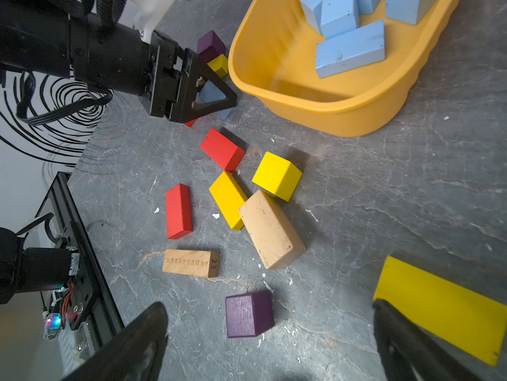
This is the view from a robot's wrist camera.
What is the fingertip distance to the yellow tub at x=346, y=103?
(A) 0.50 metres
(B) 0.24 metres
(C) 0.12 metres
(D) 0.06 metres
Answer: (C)
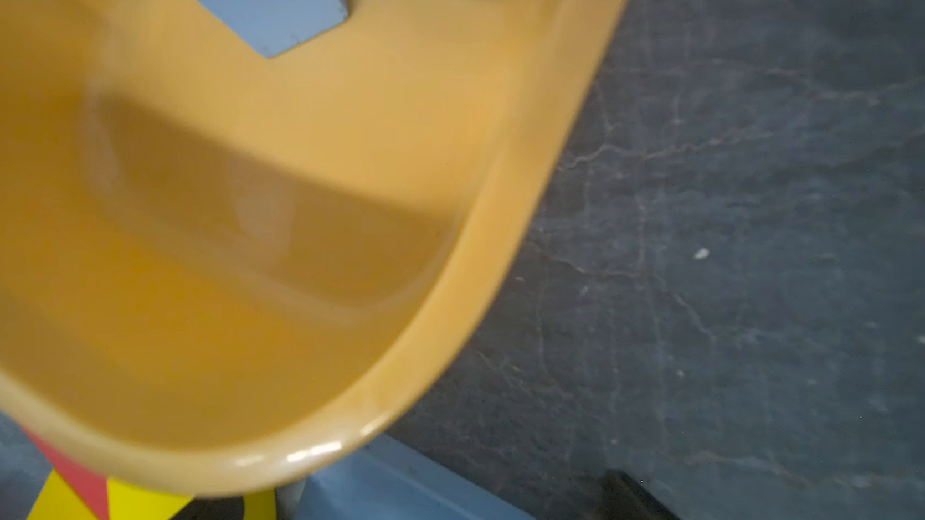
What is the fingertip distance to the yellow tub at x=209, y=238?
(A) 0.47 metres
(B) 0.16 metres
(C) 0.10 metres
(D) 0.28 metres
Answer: (C)
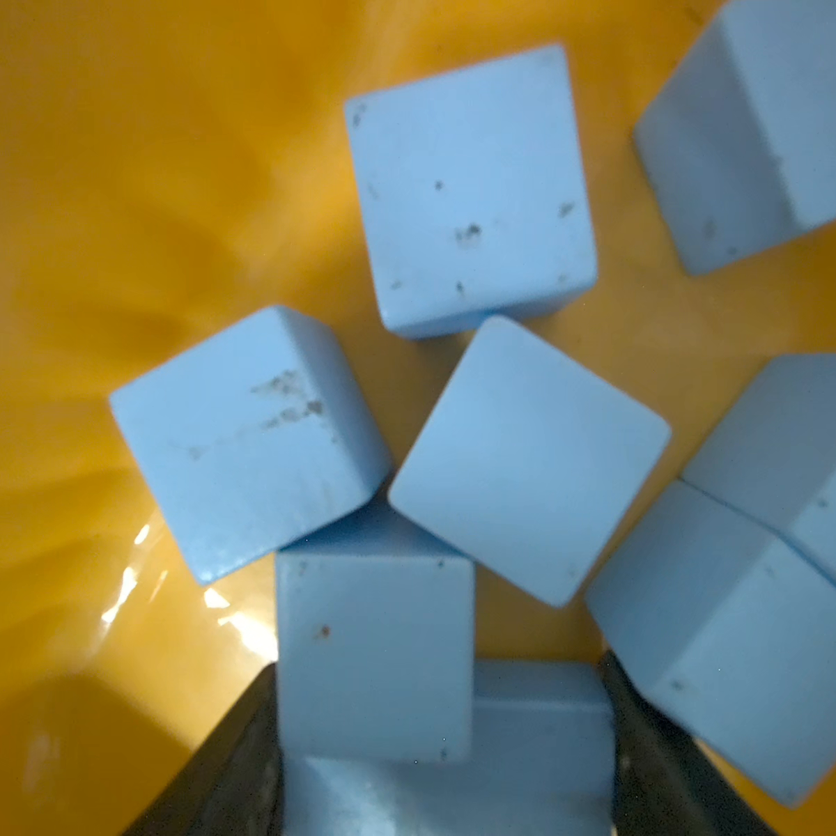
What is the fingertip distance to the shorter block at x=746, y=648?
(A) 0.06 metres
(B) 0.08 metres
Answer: (A)
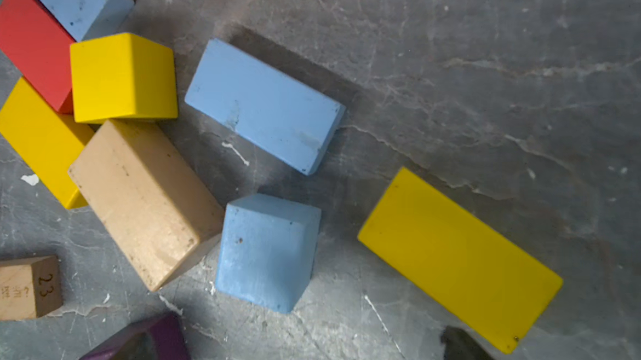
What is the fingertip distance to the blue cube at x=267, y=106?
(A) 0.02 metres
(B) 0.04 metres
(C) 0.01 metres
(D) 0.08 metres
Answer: (D)
